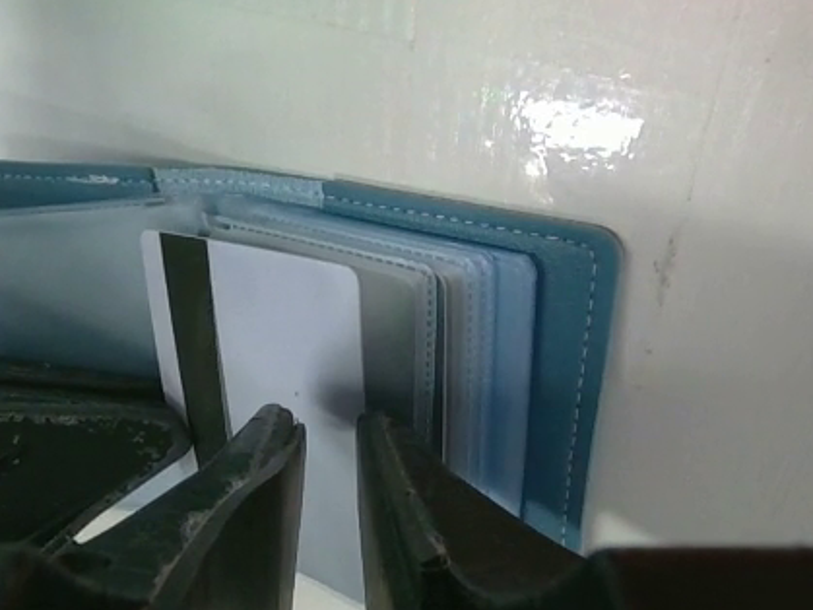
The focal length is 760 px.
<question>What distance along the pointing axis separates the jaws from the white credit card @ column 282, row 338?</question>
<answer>0.017 m</answer>
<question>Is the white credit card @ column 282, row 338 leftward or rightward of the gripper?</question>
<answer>left</answer>
